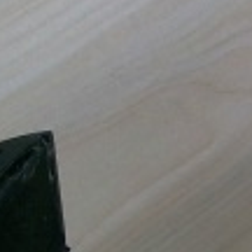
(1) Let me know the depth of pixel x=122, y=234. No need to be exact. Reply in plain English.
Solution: The camera is 20 centimeters from pixel x=122, y=234.
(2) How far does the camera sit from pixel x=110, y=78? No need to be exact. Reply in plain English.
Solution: Somewhere near 21 centimeters.
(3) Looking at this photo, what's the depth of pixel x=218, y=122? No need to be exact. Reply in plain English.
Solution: 20 centimeters.
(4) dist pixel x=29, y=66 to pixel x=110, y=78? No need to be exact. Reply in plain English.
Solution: They're about 3 centimeters apart.
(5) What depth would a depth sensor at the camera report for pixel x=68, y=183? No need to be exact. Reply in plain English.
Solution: I'd estimate 21 centimeters.
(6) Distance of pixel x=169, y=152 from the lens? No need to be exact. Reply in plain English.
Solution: Looks like 20 centimeters.
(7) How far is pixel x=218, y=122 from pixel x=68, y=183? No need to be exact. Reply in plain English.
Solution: Roughly 6 centimeters.
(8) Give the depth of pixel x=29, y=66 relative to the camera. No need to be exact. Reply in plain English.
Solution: Close to 21 centimeters.
